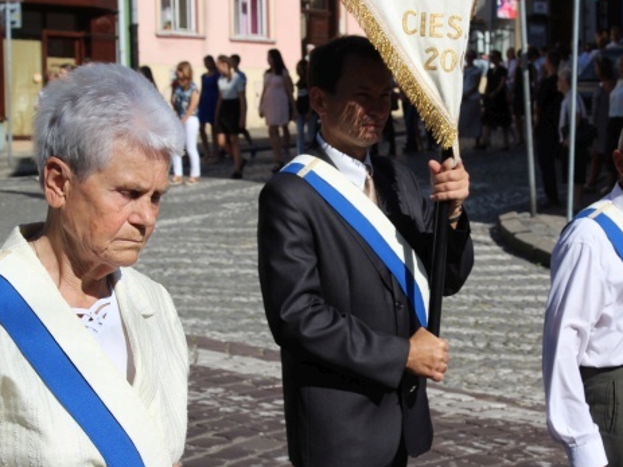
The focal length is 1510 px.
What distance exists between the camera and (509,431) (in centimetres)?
727

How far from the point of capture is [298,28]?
122 ft

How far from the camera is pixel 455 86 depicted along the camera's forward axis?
3911 millimetres

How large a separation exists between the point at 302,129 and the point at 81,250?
20282mm

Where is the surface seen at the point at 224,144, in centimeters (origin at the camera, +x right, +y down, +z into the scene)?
(-142, -145, 2456)

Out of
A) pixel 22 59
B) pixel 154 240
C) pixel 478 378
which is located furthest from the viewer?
pixel 22 59

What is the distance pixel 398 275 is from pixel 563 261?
1.98 feet

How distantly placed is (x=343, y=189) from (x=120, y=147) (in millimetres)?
1282

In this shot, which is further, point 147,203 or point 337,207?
point 337,207

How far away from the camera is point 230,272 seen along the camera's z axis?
42.9ft

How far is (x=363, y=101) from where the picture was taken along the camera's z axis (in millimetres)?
3866

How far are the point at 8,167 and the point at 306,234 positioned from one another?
22.1 m

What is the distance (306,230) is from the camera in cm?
383

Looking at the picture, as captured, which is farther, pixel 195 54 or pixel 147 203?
pixel 195 54

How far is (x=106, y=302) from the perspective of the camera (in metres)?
2.79

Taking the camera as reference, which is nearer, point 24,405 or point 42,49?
point 24,405

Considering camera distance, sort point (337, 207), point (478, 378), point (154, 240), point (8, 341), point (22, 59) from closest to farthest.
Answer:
1. point (8, 341)
2. point (337, 207)
3. point (478, 378)
4. point (154, 240)
5. point (22, 59)

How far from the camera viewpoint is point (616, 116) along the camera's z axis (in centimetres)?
1701

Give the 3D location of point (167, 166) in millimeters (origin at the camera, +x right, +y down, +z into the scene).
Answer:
(-261, -122, 2738)

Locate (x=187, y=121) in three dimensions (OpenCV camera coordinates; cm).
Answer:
(-171, -155, 2089)

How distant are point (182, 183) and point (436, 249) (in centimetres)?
1762

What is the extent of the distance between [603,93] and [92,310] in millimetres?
15777

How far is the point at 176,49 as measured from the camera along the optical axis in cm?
3392
